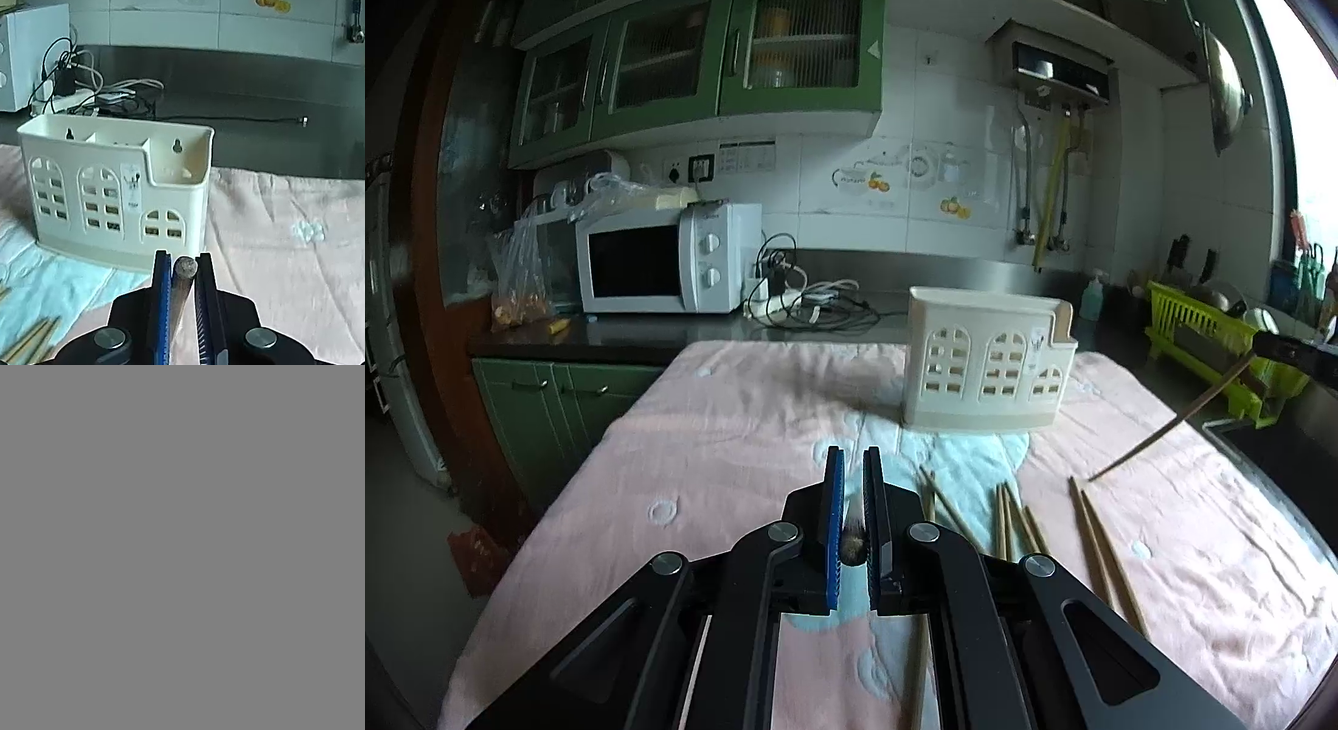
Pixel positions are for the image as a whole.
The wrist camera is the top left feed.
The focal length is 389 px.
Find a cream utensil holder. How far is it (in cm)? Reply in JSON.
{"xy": [116, 180], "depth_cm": 35.8}
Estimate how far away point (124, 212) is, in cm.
37.3
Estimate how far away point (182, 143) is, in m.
0.392
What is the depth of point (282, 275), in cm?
39.4
